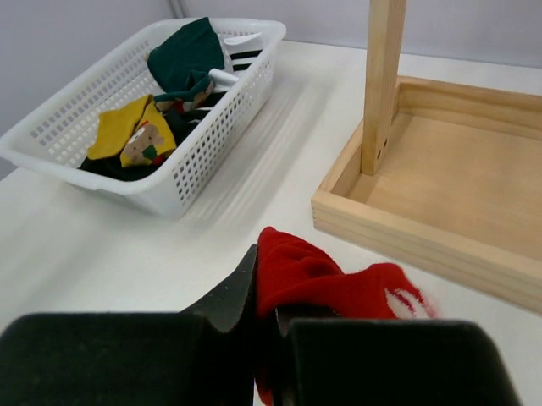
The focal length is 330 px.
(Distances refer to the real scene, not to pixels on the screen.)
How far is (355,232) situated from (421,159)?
0.145m

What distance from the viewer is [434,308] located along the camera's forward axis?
290 mm

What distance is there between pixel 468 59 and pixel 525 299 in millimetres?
439

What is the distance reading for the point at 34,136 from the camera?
42.8cm

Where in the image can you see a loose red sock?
(322, 275)

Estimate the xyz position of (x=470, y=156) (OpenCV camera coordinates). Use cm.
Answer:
(23.5, -5.8, 38.7)

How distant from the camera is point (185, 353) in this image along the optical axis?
3.2 cm

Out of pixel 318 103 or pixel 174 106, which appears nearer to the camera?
pixel 174 106

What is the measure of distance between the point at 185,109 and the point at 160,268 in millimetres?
226

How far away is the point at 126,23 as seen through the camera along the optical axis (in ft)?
2.292

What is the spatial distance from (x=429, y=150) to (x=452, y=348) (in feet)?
1.377

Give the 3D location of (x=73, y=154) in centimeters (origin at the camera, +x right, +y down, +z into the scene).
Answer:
(-28.3, -7.4, 47.0)

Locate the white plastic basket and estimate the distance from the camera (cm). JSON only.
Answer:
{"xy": [212, 161], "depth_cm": 42.1}

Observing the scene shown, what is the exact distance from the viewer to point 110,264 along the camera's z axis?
1.261 feet

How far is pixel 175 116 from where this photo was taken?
1.381 ft

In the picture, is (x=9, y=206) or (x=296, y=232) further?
(x=9, y=206)

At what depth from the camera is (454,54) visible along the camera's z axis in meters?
0.549

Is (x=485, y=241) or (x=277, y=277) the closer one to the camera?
(x=277, y=277)

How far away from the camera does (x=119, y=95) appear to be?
1.714ft
